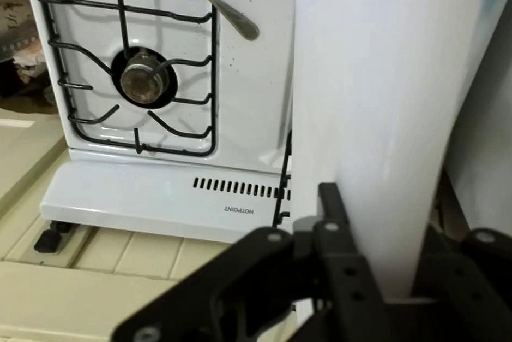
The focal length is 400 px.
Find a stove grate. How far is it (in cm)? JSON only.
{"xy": [47, 0], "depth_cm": 52.1}
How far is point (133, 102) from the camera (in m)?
0.634
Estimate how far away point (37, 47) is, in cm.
76.7
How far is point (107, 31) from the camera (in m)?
0.572
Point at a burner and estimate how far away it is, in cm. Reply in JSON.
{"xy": [144, 81], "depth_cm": 59.4}
